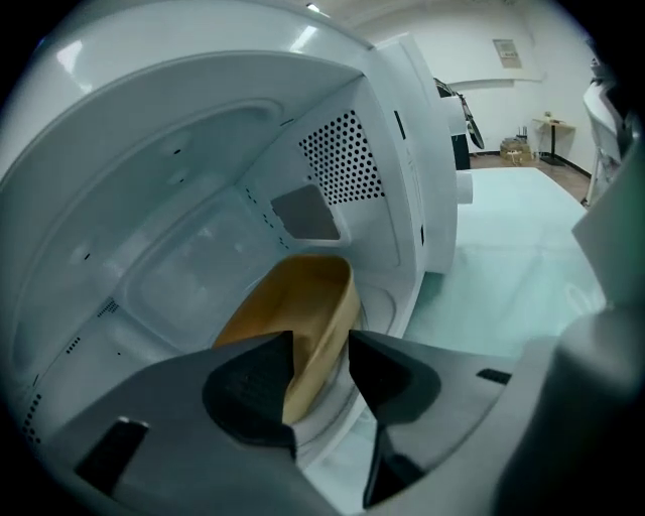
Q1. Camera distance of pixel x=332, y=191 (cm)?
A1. Roughly 13.1 cm from the viewpoint.

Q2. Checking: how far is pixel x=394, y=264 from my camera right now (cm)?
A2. Depth: 14.8 cm.

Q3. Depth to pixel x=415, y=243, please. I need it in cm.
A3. The depth is 12.3 cm.

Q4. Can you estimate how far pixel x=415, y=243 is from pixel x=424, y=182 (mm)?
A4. Roughly 57 mm in a straight line.

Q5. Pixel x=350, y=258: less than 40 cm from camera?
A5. Yes

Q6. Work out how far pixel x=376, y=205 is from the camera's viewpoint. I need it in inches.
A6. It's about 4.6 in away.

